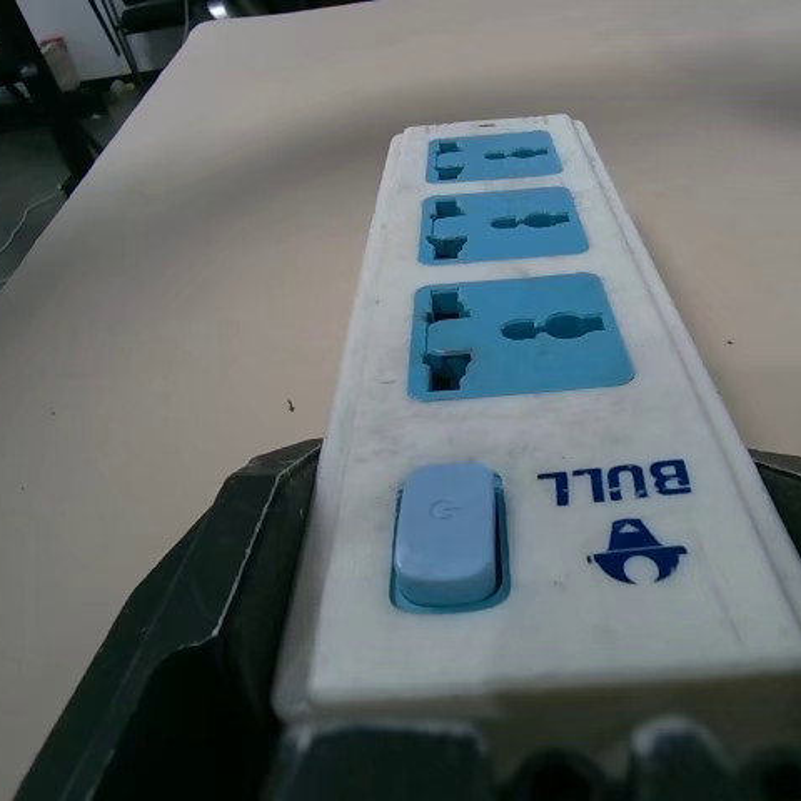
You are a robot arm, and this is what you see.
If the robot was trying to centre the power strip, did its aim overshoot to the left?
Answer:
yes
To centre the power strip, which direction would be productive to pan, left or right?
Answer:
right
